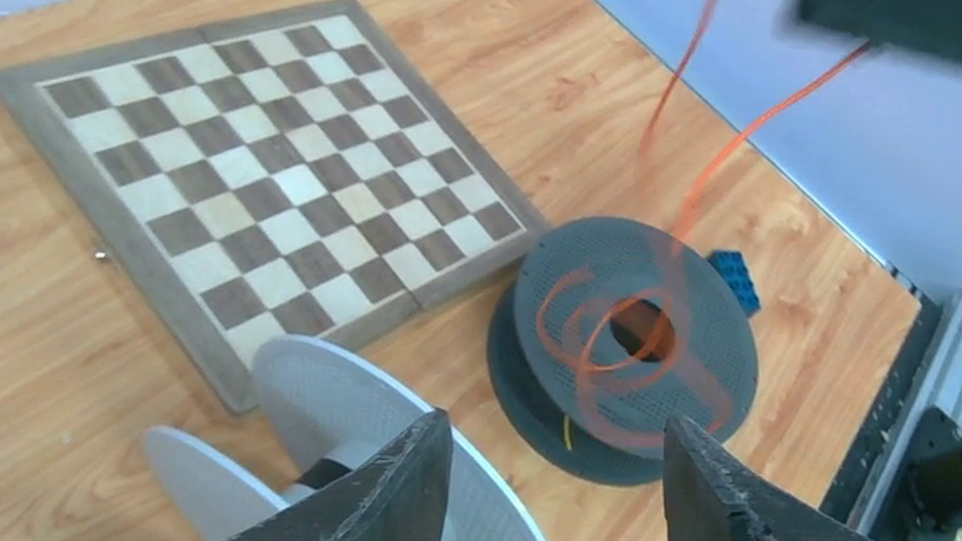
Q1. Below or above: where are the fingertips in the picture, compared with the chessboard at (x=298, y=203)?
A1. Below.

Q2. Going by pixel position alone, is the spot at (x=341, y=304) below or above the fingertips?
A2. Above.

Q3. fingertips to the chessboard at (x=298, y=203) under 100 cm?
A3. Yes.

